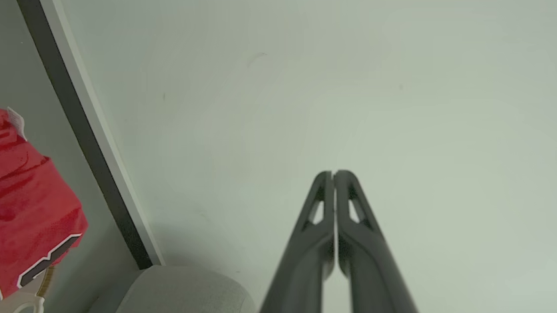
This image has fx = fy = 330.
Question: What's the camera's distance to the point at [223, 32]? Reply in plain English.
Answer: I'd estimate 535 mm.

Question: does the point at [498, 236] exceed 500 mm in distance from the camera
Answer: yes

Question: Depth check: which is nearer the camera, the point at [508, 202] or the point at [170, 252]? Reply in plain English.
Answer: The point at [508, 202] sits closer.

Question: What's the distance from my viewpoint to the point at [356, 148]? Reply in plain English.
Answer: About 616 mm from the camera.

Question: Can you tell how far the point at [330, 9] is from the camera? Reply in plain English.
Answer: Depth: 488 mm.

